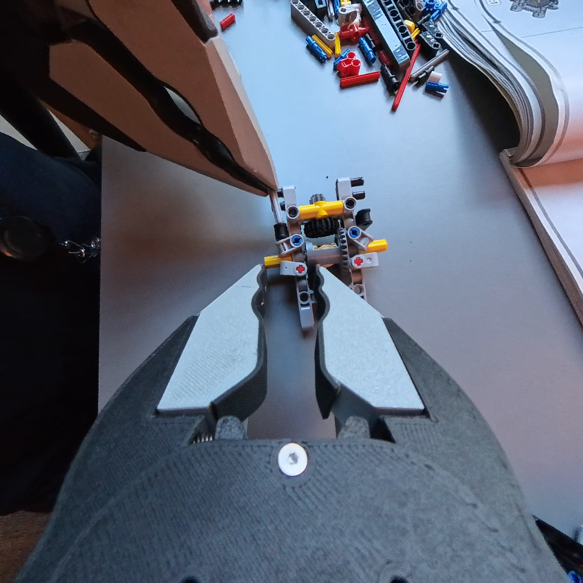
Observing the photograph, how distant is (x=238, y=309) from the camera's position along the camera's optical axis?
0.322ft

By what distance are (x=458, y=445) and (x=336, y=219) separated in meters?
0.118

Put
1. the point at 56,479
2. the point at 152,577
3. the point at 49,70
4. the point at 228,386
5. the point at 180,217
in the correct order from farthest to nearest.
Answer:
1. the point at 56,479
2. the point at 180,217
3. the point at 49,70
4. the point at 228,386
5. the point at 152,577

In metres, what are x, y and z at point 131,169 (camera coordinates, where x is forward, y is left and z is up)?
(0.180, 0.118, 0.089)

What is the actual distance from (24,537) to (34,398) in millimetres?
1047

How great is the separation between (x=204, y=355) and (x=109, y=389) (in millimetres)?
113

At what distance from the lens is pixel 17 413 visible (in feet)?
0.544

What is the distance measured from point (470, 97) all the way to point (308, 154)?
13.2 cm

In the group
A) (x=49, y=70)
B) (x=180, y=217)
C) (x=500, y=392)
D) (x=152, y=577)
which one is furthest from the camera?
(x=180, y=217)

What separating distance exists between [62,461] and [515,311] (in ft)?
1.219

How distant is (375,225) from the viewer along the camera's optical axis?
0.166 m

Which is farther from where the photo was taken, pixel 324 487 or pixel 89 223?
pixel 89 223

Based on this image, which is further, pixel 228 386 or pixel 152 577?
pixel 228 386

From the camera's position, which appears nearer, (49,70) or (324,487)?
(324,487)

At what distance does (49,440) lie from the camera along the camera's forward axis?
0.655 feet

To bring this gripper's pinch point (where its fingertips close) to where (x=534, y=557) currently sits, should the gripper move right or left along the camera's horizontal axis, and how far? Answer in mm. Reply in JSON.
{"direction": "right", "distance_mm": 41}

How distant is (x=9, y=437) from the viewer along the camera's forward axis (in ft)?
0.564

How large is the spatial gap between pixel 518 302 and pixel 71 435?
0.357m

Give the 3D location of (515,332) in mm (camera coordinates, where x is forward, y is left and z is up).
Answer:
(148, -135, -24)

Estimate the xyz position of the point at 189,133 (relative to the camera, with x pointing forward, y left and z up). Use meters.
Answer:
(0.118, 0.049, 0.076)

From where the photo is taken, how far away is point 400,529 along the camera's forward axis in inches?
1.62

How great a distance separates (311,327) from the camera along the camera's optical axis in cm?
14.2

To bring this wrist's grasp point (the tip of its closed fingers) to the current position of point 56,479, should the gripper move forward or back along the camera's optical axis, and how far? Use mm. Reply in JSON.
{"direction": "forward", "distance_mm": 65}

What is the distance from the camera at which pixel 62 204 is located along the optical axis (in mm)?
196

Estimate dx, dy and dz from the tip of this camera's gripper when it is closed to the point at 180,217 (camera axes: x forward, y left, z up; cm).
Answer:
(1.8, 7.7, 3.8)

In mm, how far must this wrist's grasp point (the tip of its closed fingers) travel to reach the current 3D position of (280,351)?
51

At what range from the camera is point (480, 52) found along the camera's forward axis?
17.7cm
